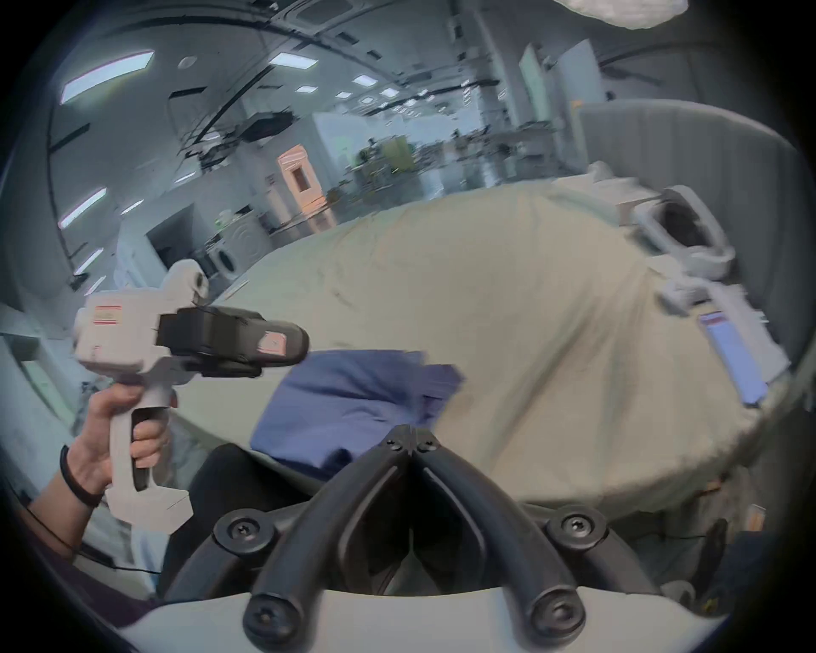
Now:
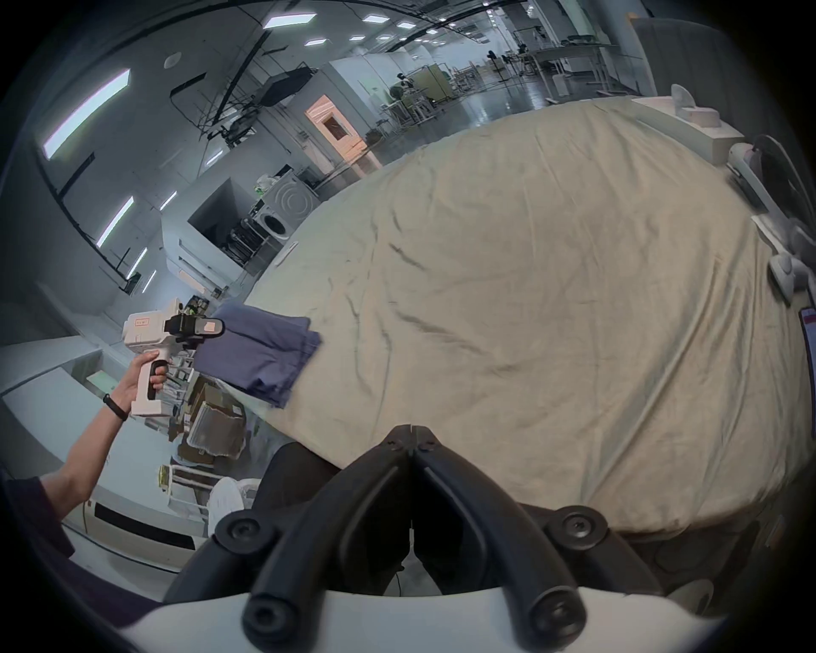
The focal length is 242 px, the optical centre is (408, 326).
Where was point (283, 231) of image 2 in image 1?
[233, 270]
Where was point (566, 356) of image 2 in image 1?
[460, 367]
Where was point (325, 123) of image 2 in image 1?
[293, 172]
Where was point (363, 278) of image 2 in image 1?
[304, 315]
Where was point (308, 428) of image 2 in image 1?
[240, 434]
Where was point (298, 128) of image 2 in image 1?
[268, 171]
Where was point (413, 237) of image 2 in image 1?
[352, 285]
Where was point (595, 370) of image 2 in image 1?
[483, 375]
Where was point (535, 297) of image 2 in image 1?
[440, 329]
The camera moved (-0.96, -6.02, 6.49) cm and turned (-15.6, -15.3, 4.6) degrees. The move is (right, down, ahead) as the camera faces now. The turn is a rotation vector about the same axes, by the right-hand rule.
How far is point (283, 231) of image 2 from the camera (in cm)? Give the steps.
In image 1: (233, 270)
Lens distortion: too large to triangulate
Estimated depth ≈ 260.5 cm
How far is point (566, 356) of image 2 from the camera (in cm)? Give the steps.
In image 1: (460, 367)
Lens distortion: too large to triangulate
Estimated depth ≈ 18.9 cm
